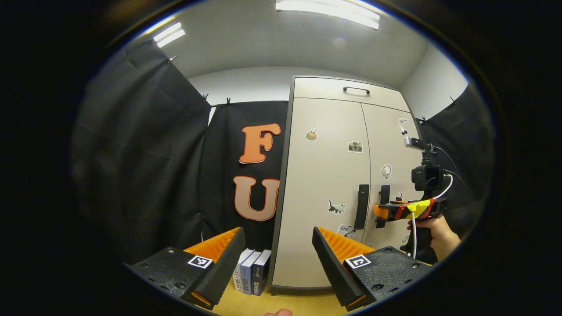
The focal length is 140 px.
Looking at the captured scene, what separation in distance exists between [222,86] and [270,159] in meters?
1.802

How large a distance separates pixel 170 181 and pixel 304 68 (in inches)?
93.64

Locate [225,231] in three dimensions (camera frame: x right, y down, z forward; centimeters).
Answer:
(-38.3, 56.7, 83.3)

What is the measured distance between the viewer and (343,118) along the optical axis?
428mm

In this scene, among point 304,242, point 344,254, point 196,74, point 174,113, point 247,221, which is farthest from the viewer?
point 196,74

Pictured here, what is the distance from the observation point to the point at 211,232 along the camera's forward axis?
781 millimetres

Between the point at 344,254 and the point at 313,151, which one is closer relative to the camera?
the point at 344,254

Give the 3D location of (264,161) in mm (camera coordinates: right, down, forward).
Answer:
(-96, 3, 884)

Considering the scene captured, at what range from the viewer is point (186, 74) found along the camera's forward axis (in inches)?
69.80

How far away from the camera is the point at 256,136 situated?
0.928m

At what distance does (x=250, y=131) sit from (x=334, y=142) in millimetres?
672

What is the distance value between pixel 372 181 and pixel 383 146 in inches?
5.63

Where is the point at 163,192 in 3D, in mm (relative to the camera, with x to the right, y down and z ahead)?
(-594, 180, 515)

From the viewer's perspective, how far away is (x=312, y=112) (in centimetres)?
45.0

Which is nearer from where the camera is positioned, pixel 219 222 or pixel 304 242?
pixel 304 242

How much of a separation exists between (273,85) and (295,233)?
2.016 meters

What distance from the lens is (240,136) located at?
0.940m

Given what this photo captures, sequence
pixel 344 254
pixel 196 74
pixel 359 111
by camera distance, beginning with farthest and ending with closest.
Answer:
1. pixel 196 74
2. pixel 359 111
3. pixel 344 254

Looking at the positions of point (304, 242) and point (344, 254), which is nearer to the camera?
point (344, 254)

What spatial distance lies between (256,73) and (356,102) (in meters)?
1.969

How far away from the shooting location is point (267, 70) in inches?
69.86

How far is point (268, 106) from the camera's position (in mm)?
995

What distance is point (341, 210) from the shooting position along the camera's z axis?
13.74 inches
